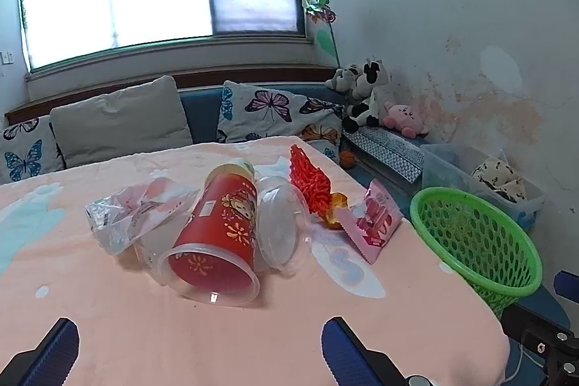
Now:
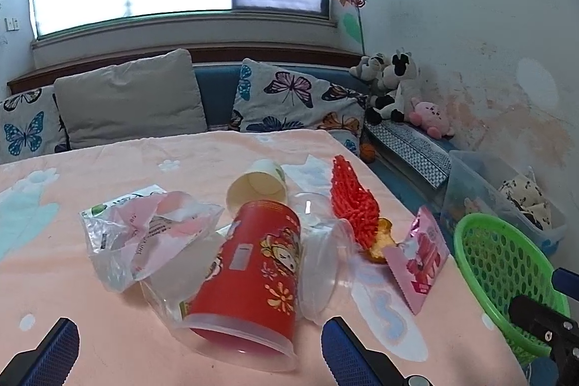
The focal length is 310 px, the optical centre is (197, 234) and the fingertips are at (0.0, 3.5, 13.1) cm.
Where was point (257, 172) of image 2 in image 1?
[228, 164]
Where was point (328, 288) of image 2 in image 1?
[290, 246]
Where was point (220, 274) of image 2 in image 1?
[191, 222]
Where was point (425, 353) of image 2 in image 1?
[383, 292]
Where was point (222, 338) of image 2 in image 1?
[201, 283]
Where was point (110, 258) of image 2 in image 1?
[111, 229]
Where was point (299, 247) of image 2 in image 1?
[255, 205]
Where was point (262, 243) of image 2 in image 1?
[222, 199]
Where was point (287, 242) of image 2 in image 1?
[243, 199]
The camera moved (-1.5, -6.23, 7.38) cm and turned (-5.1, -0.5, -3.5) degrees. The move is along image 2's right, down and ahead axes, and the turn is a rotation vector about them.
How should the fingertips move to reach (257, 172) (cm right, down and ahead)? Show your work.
Same point in image 1: (228, 164)
Lens distortion: small
With the camera's turn undone = (228, 164) rotated by (5.1, 0.5, 3.5) degrees = (237, 136)
Shift in y = 136 - 172 = -36 px
Pixels from centre = 136 - 234 = -98 px
Depth = (focal length * move down - pixels from centre * move ahead) / shift = (310 * (-6.23) - (-98) * 7.38) / (-36) = (-1931.3 - (-723.24)) / (-36) = -1208.06 / (-36) = 33.6 cm
Right of the camera ≈ 6.6 cm
Down from the camera ≈ -6.9 cm
From the fingertips = (right, down, depth) - fingertips = (6.6, -6.9, 33.6) - (0.0, 3.5, 13.1) = (6.6, -10.4, 20.5) cm
Between the fingers? no
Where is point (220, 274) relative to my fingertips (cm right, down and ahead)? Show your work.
Same point in image 1: (191, 222)
Lens distortion: small
With the camera's turn undone = (191, 222) rotated by (5.1, 0.5, 3.5) degrees = (195, 194)
Shift in y = 194 - 274 = -80 px
Pixels from centre = 194 - 234 = -40 px
Depth = (focal length * move down - pixels from centre * move ahead) / shift = (310 * (-6.23) - (-40) * 7.38) / (-80) = (-1931.3 - (-295.2)) / (-80) = -1636.1 / (-80) = 20.5 cm
Right of the camera = (x - centre x) * depth / focal length = (220 - 197) * 20.5 / 310 = 1.5 cm
Down from the camera = (y - centre y) * depth / focal length = (274 - 234) * 20.5 / 310 = 2.6 cm
From the fingertips = (right, down, depth) - fingertips = (1.5, 2.6, 20.5) - (0.0, 3.5, 13.1) = (1.5, -0.9, 7.4) cm
Between the fingers? no
